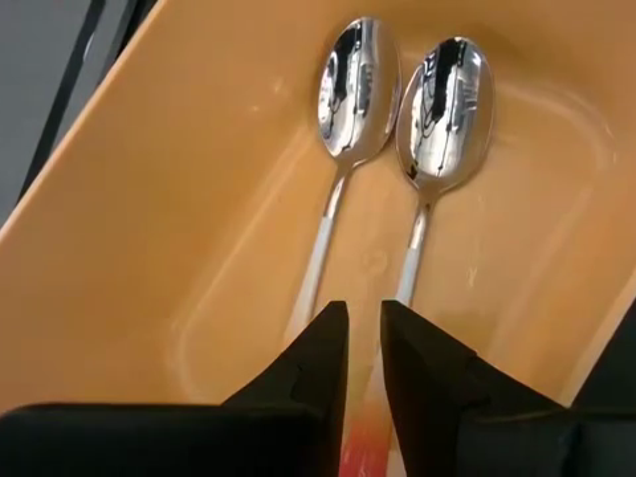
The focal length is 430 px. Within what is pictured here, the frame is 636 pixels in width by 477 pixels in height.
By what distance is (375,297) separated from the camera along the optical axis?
154 millimetres

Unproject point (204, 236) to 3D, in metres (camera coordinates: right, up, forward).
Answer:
(-0.044, 0.001, 0.167)

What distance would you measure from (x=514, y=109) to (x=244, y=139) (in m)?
0.099

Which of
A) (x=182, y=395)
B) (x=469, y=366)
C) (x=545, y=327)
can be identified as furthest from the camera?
(x=182, y=395)

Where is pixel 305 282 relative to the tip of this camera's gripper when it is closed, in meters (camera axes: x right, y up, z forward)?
(-0.016, 0.004, 0.053)

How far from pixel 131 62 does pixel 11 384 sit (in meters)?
0.098

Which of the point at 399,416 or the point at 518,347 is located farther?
the point at 518,347

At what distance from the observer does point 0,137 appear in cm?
159.3

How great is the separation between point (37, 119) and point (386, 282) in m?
1.795

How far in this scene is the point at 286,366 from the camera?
6.9cm

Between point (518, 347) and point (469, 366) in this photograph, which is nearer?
point (469, 366)

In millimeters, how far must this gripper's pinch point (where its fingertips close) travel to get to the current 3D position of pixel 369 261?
50

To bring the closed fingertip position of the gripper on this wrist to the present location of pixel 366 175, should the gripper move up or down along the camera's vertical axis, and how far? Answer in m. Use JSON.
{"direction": "up", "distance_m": 0.045}

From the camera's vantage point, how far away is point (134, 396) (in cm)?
15.7

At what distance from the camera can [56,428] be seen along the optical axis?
35mm

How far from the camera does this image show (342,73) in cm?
16.0

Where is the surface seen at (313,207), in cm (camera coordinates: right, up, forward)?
(-0.2, 1.2, 17.1)

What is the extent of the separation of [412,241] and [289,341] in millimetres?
58

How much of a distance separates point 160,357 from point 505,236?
0.137 metres

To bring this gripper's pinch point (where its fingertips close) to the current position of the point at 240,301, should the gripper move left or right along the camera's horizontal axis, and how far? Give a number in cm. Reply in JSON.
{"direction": "left", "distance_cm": 4.2}

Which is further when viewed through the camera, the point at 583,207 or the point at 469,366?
the point at 583,207

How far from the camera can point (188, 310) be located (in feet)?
0.572

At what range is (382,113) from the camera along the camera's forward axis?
0.159 metres

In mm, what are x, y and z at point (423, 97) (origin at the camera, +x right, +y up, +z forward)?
(37, 49, 149)

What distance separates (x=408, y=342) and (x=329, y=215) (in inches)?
3.58

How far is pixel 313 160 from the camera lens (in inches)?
6.90

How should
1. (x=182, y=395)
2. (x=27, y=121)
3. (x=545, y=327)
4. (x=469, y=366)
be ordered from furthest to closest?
(x=27, y=121)
(x=182, y=395)
(x=545, y=327)
(x=469, y=366)
